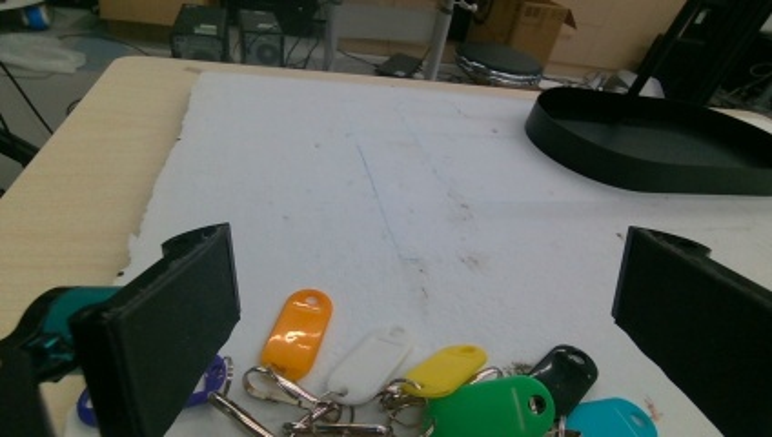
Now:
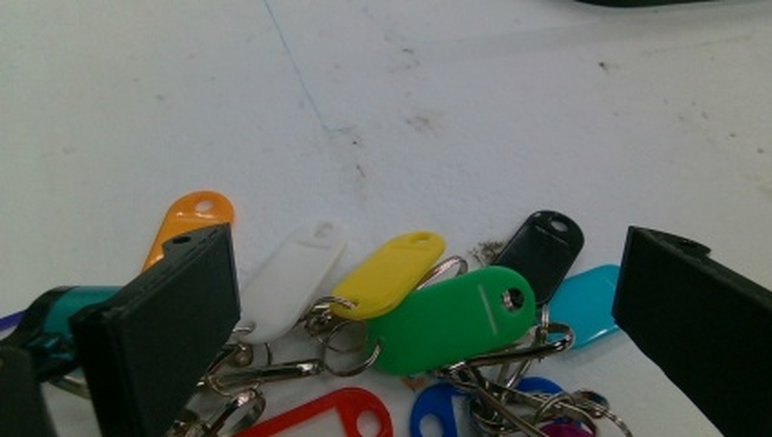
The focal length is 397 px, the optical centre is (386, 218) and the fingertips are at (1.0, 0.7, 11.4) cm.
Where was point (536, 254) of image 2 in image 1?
[557, 378]
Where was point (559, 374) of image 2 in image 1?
out of view
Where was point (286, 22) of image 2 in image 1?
[376, 174]
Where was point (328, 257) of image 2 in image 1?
[400, 352]
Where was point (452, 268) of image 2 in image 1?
[492, 375]
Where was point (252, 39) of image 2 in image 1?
[351, 183]
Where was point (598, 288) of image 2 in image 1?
[609, 416]
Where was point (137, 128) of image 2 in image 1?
[269, 237]
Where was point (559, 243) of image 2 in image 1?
[577, 372]
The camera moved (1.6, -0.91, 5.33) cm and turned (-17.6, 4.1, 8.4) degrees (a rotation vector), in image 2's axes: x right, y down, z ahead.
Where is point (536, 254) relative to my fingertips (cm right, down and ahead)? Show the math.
In image 1: (557, 378)
Lens distortion: small
With the camera's turn undone = (557, 378) rotated by (17.6, -4.1, -8.4) degrees = (526, 224)
Disparity in y = 224 - 254 = -30 px
Pixels from centre = 224 - 218 = 6 px
Depth = (focal length * move down - pixels from centre * move ahead) / disparity = (397 * (-0.91) - 6 * 5.33) / (-30) = (-361.27 - 31.98) / (-30) = -393.25 / (-30) = 13.1 cm
Right of the camera = (x - centre x) * depth / focal length = (536 - 386) * 13.1 / 397 = 4.9 cm
Down from the camera = (y - centre y) * depth / focal length = (254 - 218) * 13.1 / 397 = 1.2 cm
From the fingertips = (right, down, depth) - fingertips = (4.9, 1.2, 13.1) - (1.0, 0.7, 11.4) = (3.9, 0.5, 1.7) cm
Would the fingertips close on that exact spot? no
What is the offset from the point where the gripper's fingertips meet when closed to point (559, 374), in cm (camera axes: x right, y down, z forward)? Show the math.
In image 1: out of view, so can't triangulate
Estimated depth ≈ 12.2 cm
Right of the camera = (x - centre x) * depth / focal length = (559 - 386) * 12.2 / 397 = 5.3 cm
Down from the camera = (y - centre y) * depth / focal length = (374 - 218) * 12.2 / 397 = 4.8 cm
From the fingertips = (right, down, depth) - fingertips = (5.3, 4.8, 12.2) - (1.0, 0.7, 11.4) = (4.3, 4.1, 0.8) cm
Would the fingertips close on that exact spot? no
